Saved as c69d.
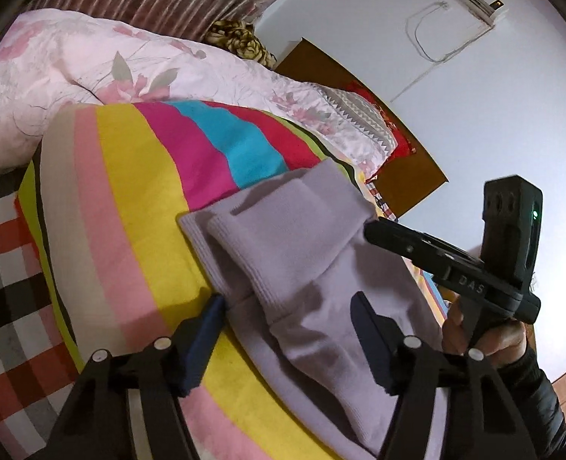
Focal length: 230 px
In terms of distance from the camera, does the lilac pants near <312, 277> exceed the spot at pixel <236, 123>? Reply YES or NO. NO
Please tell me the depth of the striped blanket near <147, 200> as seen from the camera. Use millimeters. 113 mm
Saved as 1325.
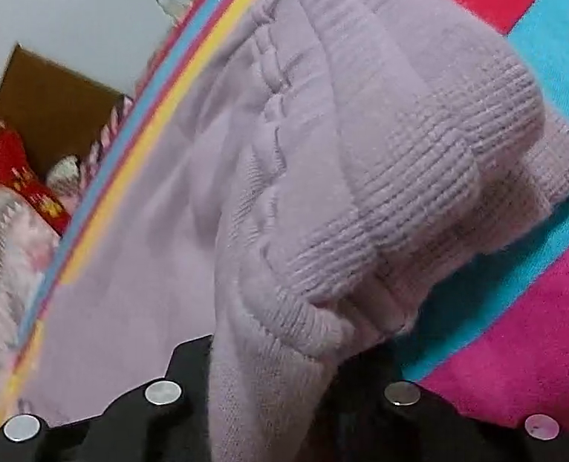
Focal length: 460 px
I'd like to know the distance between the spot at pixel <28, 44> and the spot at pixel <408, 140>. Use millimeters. 1672 mm
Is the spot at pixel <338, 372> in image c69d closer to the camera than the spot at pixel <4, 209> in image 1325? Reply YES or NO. YES
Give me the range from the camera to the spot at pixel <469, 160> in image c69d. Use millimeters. 1128 mm
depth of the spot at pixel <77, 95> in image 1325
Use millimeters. 1487 mm
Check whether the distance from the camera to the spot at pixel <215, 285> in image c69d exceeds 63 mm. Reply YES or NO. YES
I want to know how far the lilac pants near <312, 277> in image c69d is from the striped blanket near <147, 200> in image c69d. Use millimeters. 100 mm
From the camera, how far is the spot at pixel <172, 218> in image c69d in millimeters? 116 mm
